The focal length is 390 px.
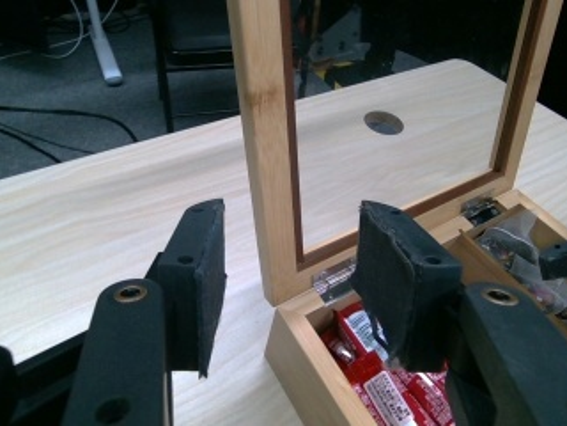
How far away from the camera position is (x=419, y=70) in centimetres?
22.2

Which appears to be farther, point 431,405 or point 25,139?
point 25,139

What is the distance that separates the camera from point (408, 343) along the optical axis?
0.081m

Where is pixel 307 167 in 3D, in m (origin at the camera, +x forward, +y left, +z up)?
(0.202, -0.012, 0.024)

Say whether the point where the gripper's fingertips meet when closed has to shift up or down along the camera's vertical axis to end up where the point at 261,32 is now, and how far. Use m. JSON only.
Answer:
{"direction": "up", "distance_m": 0.080}

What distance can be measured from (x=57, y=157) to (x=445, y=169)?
4.254 feet

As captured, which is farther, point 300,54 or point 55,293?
point 55,293

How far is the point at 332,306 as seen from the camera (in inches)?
9.31

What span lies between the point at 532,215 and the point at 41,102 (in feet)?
5.325

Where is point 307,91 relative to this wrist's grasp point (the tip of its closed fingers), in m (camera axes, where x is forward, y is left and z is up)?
(0.066, -0.008, 0.064)

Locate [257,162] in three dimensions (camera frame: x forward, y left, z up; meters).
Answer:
(0.181, 0.012, 0.024)

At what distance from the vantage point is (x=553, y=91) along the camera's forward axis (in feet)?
3.256

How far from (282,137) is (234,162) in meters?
0.235

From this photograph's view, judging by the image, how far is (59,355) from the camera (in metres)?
0.060

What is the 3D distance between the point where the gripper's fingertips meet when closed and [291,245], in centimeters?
10.0

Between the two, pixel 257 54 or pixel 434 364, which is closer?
pixel 434 364

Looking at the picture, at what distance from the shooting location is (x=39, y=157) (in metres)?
1.220

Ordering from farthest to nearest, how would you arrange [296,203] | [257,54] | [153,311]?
[296,203]
[257,54]
[153,311]

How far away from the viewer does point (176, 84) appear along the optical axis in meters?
1.594

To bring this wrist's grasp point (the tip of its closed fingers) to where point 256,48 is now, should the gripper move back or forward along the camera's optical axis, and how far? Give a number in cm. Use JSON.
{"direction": "forward", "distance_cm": 4.2}

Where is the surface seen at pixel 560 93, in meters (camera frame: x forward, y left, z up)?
(0.977, -0.676, 0.293)

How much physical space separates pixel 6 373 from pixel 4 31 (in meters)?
1.849

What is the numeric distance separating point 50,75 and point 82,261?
1.579m

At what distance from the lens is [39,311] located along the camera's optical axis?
0.902 feet

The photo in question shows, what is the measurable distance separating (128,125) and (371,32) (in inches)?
53.76

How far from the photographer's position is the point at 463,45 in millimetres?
235

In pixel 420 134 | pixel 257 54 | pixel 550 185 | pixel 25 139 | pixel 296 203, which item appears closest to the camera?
pixel 257 54
